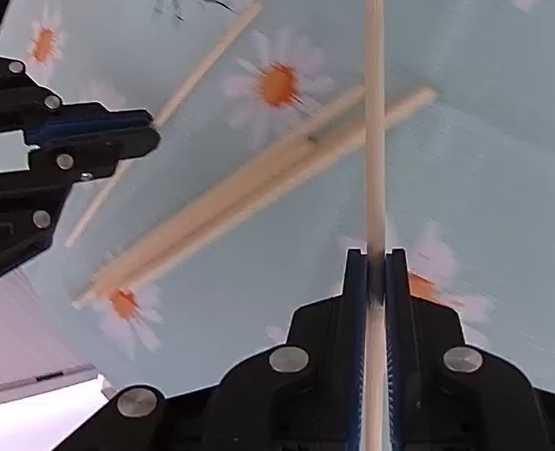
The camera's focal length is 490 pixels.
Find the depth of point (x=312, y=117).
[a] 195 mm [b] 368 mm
a
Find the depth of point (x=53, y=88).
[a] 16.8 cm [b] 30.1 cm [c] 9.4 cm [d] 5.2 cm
b
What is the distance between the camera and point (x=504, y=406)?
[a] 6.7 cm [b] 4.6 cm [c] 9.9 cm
a
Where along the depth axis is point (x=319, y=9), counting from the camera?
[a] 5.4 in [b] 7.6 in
b
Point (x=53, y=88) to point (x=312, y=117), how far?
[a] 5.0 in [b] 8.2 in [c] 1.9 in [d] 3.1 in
b
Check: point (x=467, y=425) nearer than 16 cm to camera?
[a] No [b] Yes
b
